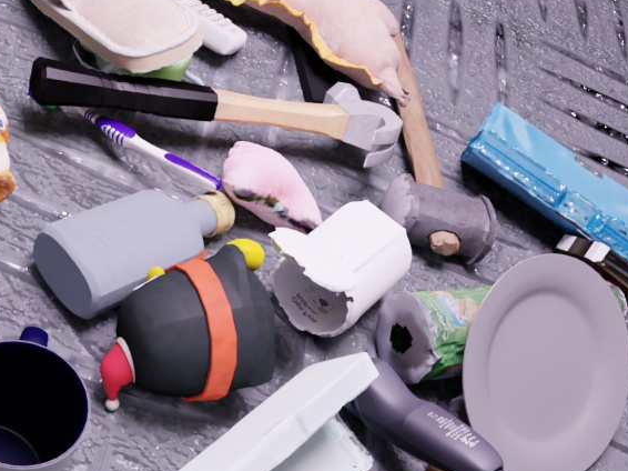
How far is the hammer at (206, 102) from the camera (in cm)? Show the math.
Edge pixels: (33, 62), (401, 133)
Real size across the view ≈ 31.7 cm
Apparent size = √((401 - 33)² + (133 - 62)²) = 375 px
Focal length ≈ 1020 px
Depth = focal length × real size / apparent size = 1020 × 31.7 / 375 = 86.2 cm
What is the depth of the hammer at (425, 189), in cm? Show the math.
Edge pixels: (395, 41), (496, 229)
Real size across the view ≈ 20.9 cm
Apparent size = √((496 - 395)² + (229 - 41)²) = 213 px
Depth = focal length × real size / apparent size = 1020 × 20.9 / 213 = 100.1 cm
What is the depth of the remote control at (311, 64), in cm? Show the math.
Edge pixels: (290, 26), (312, 102)
Real size across the view ≈ 8.0 cm
Apparent size = √((312 - 290)² + (102 - 26)²) = 79 px
Depth = focal length × real size / apparent size = 1020 × 8.0 / 79 = 103.3 cm
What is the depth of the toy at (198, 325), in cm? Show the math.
Edge pixels: (101, 360), (274, 360)
Real size across the view ≈ 11.7 cm
Apparent size = 274 - 101 = 173 px
Depth = focal length × real size / apparent size = 1020 × 11.7 / 173 = 69.0 cm
